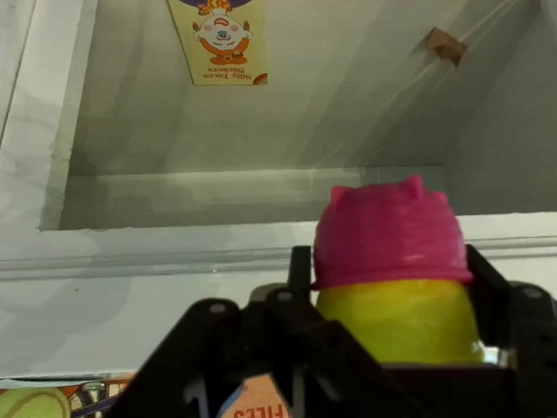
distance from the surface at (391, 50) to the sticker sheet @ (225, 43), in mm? It's about 213mm.
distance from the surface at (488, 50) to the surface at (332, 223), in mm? It's about 517mm.
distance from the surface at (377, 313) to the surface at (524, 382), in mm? It's about 58mm.
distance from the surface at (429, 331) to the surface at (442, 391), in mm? It's about 44mm.
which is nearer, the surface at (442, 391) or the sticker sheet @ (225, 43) The surface at (442, 391).
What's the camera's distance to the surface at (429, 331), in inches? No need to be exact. 5in, roughly.
